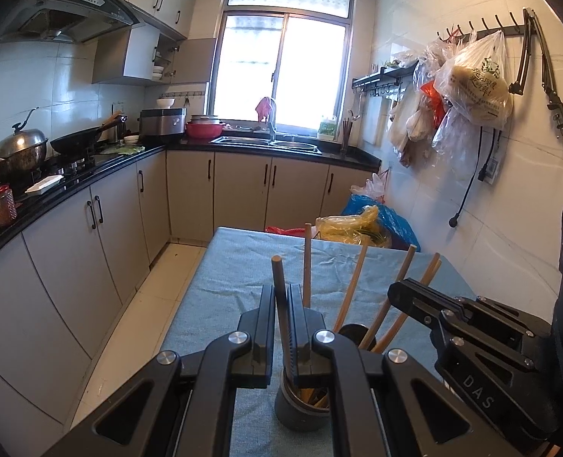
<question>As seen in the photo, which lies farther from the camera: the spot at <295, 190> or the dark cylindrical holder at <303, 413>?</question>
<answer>spot at <295, 190></answer>
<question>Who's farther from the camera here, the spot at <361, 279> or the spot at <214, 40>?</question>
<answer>spot at <214, 40></answer>
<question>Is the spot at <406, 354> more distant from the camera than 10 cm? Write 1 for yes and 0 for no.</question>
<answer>0</answer>
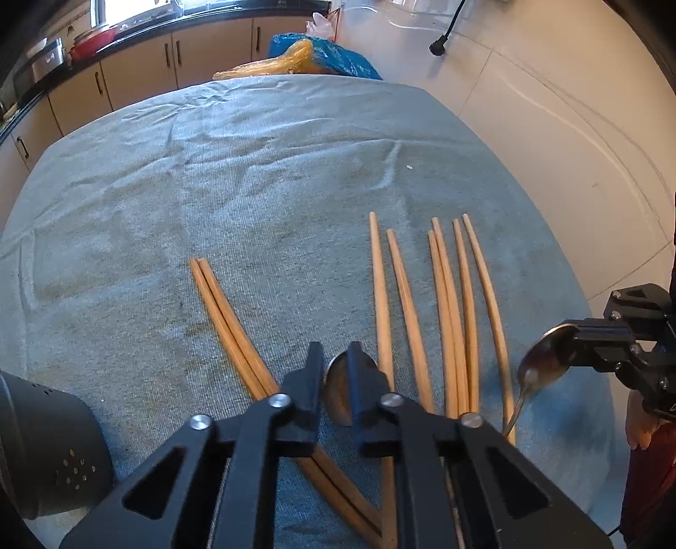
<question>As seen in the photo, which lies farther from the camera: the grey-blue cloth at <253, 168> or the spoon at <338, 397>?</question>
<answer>grey-blue cloth</answer>
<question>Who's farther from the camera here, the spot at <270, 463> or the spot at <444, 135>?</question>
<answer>spot at <444, 135></answer>
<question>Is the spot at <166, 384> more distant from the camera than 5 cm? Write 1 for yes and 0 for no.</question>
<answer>1</answer>
